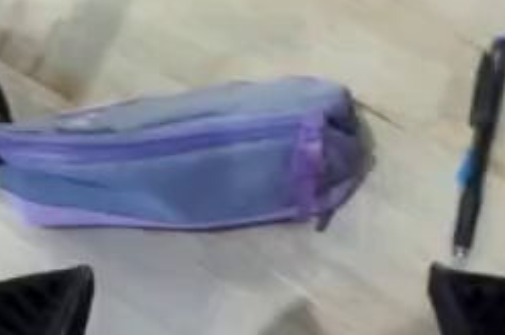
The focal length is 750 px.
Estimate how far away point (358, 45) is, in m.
0.467
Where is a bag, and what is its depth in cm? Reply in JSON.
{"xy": [230, 156], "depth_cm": 38.5}
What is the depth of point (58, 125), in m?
0.405
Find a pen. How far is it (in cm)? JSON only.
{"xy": [493, 66], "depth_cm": 44.0}
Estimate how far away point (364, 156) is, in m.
0.456
